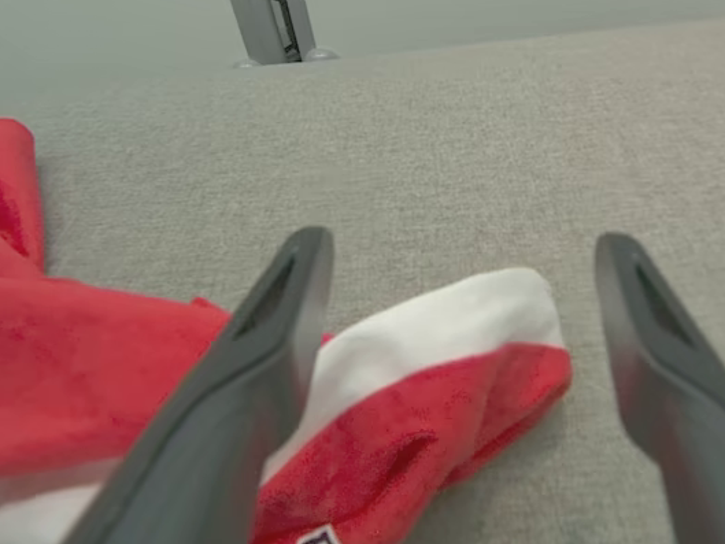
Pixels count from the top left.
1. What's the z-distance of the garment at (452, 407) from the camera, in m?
0.124 meters.
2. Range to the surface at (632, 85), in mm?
297 millimeters.
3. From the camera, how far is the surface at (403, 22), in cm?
66.5 centimeters.
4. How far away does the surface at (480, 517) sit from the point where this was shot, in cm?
15.9 centimeters.
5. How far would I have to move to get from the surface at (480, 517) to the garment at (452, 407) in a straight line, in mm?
48 millimeters.
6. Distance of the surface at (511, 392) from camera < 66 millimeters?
Nope.
